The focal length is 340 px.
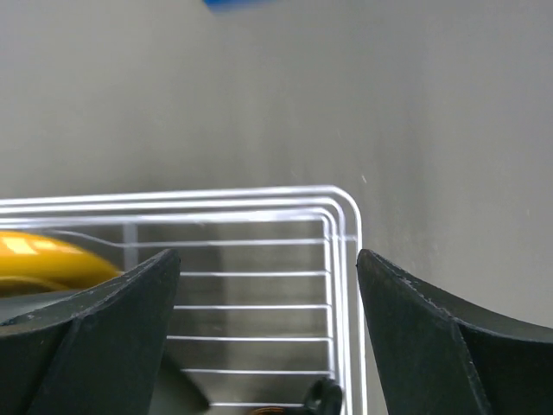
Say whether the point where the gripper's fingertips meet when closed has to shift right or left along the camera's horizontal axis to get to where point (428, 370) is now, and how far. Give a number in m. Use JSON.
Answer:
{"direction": "right", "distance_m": 0.041}

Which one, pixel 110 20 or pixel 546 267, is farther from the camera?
pixel 110 20

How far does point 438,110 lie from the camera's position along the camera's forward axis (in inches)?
12.64

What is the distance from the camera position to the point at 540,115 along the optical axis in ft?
1.01

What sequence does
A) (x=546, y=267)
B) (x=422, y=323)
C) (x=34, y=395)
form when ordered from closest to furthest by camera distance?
(x=34, y=395) → (x=422, y=323) → (x=546, y=267)

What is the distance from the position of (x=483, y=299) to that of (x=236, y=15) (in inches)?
14.64

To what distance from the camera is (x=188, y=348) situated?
1.125 ft

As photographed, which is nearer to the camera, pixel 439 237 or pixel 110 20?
pixel 439 237

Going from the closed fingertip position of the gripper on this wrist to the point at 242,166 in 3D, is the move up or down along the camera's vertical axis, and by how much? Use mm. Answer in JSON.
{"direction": "up", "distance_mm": 65}

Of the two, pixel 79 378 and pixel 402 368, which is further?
pixel 402 368

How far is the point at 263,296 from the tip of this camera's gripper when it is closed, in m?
0.20

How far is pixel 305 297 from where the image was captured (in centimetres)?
33.0

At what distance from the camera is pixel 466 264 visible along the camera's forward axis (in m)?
0.31

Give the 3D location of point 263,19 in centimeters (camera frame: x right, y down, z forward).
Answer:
(-1.3, -19.8, 34.8)

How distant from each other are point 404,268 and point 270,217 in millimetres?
137

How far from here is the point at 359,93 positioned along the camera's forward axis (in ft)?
1.09

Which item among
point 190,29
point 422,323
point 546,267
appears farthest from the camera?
point 190,29

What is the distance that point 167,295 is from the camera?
13.1 centimetres

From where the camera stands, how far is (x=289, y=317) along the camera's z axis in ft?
1.09

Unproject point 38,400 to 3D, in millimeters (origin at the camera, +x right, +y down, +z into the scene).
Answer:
(-44, 35, 62)

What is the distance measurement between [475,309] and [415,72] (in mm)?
300

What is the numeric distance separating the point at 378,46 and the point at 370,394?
336 mm

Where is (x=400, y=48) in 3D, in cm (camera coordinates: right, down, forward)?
(12.1, -15.8, 32.8)

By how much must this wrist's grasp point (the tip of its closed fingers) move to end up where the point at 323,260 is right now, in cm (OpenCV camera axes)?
(4.9, 2.9, 18.0)

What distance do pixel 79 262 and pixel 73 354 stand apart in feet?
0.69

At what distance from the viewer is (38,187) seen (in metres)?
0.37

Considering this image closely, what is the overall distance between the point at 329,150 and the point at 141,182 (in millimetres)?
199
